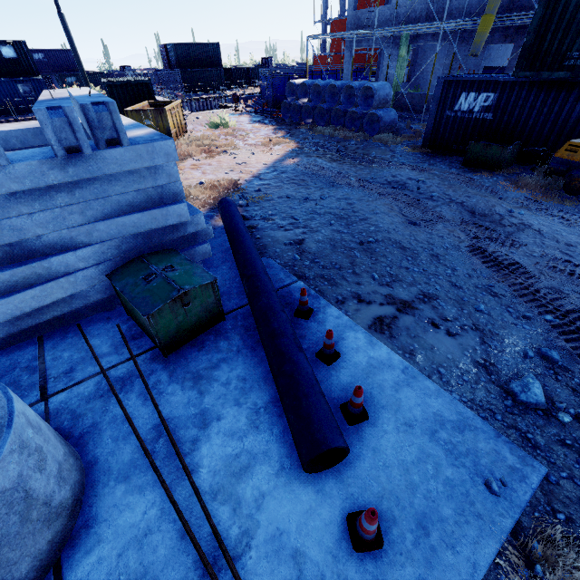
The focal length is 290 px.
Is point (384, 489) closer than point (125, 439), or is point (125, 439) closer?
point (384, 489)

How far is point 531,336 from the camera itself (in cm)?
423

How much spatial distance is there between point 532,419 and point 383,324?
6.56 feet

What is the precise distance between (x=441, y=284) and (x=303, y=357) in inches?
128

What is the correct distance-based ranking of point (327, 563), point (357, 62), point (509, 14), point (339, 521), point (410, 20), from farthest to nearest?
point (357, 62) > point (410, 20) > point (509, 14) > point (339, 521) > point (327, 563)

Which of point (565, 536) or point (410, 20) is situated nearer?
point (565, 536)

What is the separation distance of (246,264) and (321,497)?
138 inches

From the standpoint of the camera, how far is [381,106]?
574 inches

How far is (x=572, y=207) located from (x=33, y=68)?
40428 mm

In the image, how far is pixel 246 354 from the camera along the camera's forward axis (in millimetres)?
4098

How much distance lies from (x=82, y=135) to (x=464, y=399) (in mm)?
5610

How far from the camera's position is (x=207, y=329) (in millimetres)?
4488

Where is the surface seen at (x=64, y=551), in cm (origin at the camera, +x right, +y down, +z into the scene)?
(-193, 224, 249)

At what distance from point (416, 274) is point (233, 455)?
4.38m

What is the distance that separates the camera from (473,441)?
3.10 m

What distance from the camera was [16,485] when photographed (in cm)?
210

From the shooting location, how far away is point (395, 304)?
16.0ft

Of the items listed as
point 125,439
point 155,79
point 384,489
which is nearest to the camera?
point 384,489

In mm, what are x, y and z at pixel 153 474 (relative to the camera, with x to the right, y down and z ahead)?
(-1381, 1867, 2936)

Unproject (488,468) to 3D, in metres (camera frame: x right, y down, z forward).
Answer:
(1.98, 1.78, 2.90)

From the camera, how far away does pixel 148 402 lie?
356 cm

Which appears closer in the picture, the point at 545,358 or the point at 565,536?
the point at 565,536

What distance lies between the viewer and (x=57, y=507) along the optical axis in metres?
2.45
